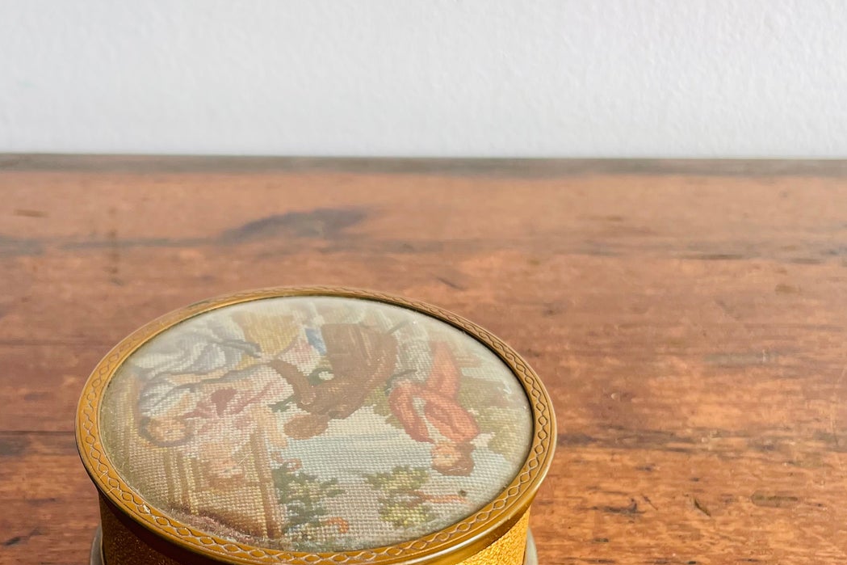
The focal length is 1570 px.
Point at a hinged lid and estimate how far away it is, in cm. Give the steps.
Location: (316, 433)
Edges: (77, 424), (554, 443)
Size in pixels = sqrt((554 - 77)^2 + (443 - 424)^2) = 477 px
True size ≈ 9.8 cm
Distance = focal length * true size / size in pixels = 1570 * 9.8 / 477 = 32.3 cm
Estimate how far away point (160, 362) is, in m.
0.348
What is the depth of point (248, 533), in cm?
29.6
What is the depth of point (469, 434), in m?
0.324
